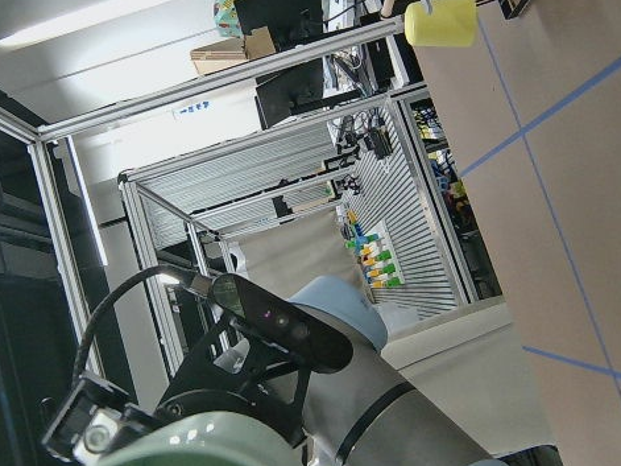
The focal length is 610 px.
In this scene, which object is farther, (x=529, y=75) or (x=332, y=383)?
(x=529, y=75)

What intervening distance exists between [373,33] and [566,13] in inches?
28.32

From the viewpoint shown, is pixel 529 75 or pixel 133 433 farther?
pixel 529 75

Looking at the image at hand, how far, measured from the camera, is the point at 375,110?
7.324ft

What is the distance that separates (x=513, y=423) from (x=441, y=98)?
1.044m

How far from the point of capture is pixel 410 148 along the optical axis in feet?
6.746

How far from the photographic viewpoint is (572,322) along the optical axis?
3.478ft

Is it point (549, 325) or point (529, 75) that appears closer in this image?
point (529, 75)

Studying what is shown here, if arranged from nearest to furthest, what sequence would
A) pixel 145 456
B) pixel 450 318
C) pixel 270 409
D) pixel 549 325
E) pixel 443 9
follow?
1. pixel 145 456
2. pixel 270 409
3. pixel 443 9
4. pixel 549 325
5. pixel 450 318

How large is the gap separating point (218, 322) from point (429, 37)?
1.987 feet

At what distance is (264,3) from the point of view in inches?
87.55

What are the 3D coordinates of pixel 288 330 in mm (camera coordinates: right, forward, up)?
(-13, 360, -57)

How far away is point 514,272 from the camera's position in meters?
1.255

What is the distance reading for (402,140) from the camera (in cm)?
207.1

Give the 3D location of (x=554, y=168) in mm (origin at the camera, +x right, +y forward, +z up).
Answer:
(365, 941, 98)

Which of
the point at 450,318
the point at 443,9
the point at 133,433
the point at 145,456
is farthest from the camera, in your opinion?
the point at 450,318

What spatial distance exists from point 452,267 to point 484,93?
966 mm

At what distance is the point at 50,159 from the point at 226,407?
1.205 m

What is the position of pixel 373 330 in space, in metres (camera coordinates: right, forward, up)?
(0.049, 0.486, -0.076)

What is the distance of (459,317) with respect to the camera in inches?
74.83

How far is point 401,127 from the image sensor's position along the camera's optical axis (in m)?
2.072

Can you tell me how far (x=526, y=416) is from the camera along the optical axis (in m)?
1.875

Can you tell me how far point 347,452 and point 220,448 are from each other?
10.76 inches
